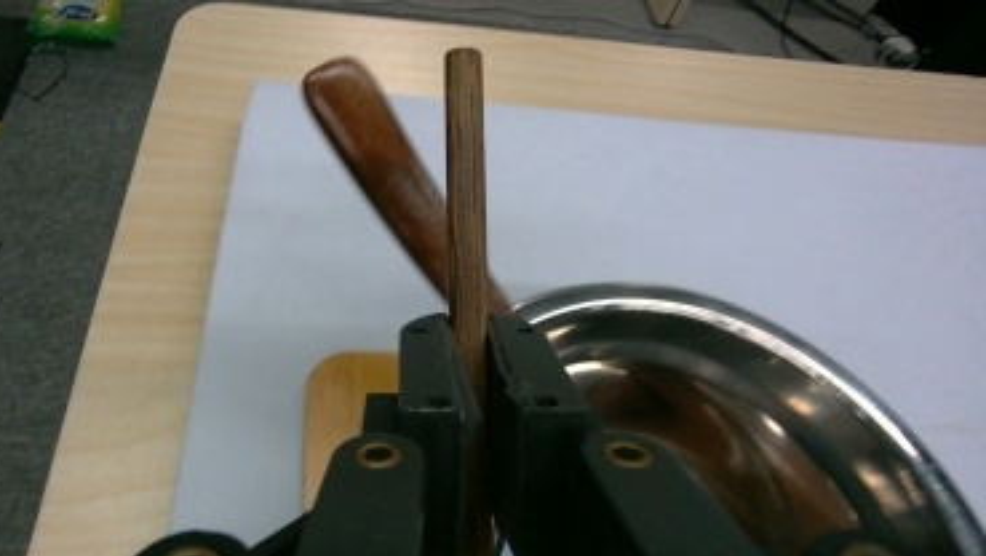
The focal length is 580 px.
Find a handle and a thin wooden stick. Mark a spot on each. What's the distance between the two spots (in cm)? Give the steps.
Handle: pixel (346, 100), depth: about 11.9 cm
Thin wooden stick: pixel (463, 60), depth: about 9.2 cm
Difference in the image plane: about 2.2 cm
Depth difference = 11.9 - 9.2 = 2.7 cm
Total distance = sqrt(difference in the image plane^2 + depth difference^2) = sqrt(2.2^2 + 2.7^2) = 3.5 cm
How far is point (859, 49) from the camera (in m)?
1.638
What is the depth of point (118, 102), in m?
1.128
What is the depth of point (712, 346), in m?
0.151
